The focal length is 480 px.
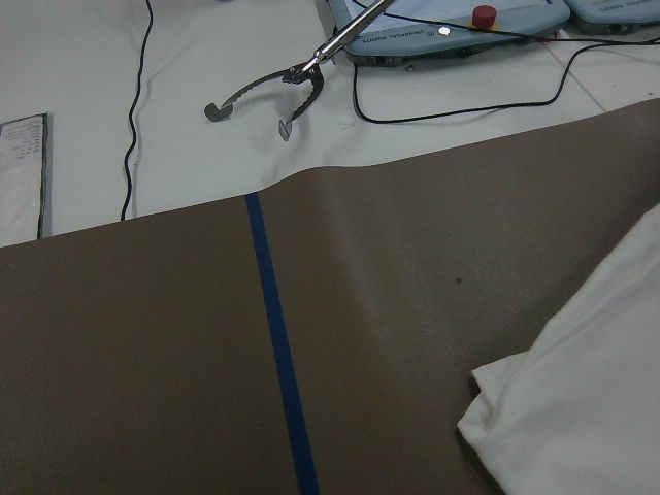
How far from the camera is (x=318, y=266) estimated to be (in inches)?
12.80

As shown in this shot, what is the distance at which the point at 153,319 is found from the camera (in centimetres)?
31.0

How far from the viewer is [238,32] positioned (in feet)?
2.29

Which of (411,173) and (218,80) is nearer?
(411,173)

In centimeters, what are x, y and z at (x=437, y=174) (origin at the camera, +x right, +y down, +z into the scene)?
(8.2, -5.8, 36.6)

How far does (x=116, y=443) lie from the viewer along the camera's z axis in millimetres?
266

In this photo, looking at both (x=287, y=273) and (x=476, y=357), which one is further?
(x=287, y=273)

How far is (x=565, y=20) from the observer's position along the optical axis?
2.034 ft

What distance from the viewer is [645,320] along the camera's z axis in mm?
286

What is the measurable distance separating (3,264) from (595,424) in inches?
15.54

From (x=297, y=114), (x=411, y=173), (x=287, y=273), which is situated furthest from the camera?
(x=297, y=114)

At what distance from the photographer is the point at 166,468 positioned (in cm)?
25.7

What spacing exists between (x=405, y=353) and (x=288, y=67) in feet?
1.57

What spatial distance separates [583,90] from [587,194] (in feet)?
0.97

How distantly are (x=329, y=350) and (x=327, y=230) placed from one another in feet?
0.30

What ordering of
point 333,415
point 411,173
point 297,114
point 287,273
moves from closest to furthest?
point 333,415 → point 287,273 → point 411,173 → point 297,114

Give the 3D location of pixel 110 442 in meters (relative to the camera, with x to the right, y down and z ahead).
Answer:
(-0.122, 0.107, 0.267)

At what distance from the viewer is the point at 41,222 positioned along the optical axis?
0.51 m

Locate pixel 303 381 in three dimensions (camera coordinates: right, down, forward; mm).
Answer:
(-16, 76, 280)

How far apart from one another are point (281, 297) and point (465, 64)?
1.493 ft

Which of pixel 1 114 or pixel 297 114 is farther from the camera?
pixel 1 114

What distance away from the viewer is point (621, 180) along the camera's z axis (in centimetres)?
35.2

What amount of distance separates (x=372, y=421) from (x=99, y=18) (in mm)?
768
